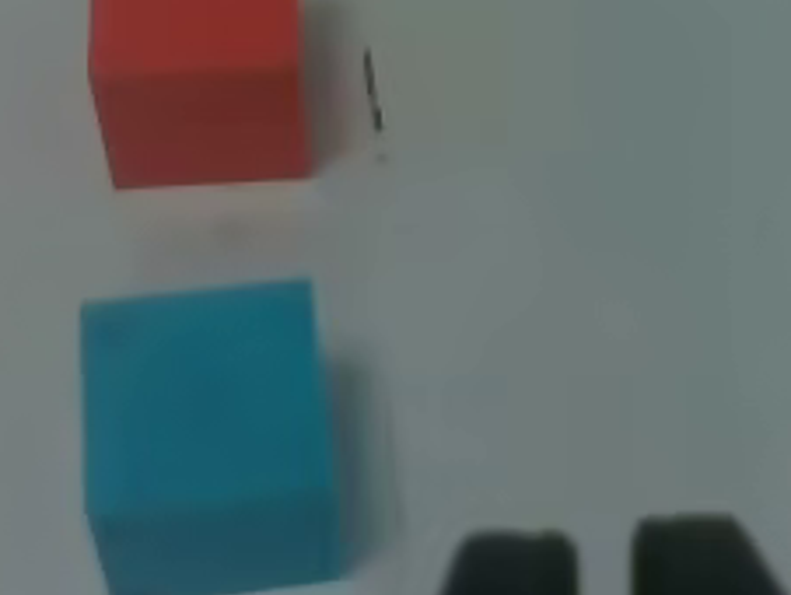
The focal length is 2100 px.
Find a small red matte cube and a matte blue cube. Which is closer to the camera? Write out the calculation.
Small red matte cube: pixel (194, 8), depth ≈ 39.6 cm
Matte blue cube: pixel (208, 442), depth ≈ 34.6 cm
Depths: 34.6 < 39.6
Answer: matte blue cube
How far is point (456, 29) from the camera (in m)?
0.445
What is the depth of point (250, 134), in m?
0.405
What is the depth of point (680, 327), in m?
0.399
